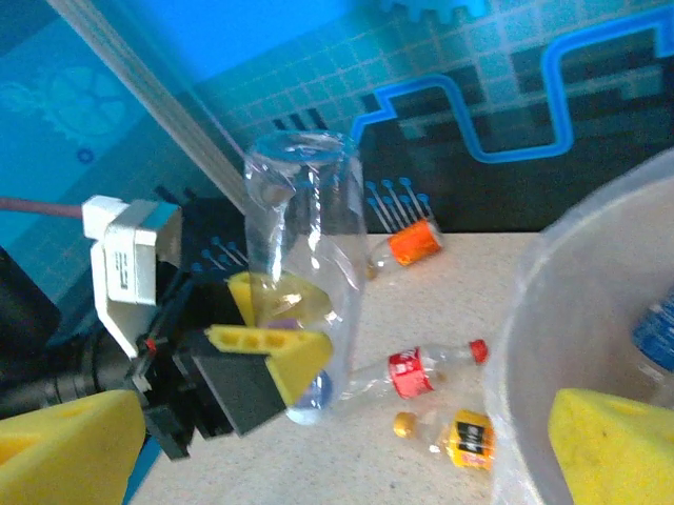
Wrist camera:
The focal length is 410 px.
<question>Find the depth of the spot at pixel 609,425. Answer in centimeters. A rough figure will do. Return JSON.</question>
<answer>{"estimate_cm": 7}</answer>
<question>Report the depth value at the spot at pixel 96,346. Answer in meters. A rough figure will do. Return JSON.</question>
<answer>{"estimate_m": 0.23}</answer>
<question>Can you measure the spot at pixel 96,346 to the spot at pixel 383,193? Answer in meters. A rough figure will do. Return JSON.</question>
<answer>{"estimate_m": 0.58}</answer>
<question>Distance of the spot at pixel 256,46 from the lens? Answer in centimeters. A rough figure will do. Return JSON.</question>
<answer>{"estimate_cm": 61}</answer>
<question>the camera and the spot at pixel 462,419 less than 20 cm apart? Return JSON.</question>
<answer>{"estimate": false}</answer>
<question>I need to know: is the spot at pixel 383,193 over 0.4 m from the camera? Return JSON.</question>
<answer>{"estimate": true}</answer>
